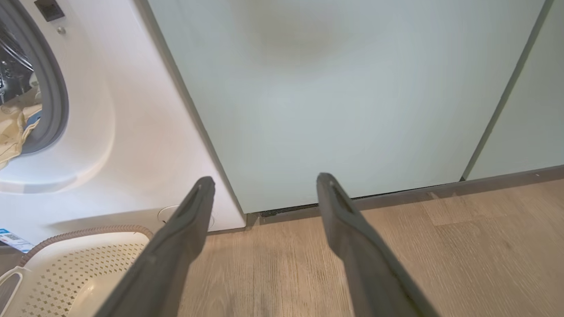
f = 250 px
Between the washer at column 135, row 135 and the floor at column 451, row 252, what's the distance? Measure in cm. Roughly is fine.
59
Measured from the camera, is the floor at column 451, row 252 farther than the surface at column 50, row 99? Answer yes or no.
Yes
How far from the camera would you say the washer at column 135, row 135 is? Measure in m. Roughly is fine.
0.34
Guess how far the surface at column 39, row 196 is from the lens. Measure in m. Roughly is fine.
0.42
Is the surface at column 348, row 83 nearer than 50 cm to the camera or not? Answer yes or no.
Yes
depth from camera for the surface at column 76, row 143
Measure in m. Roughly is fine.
0.36
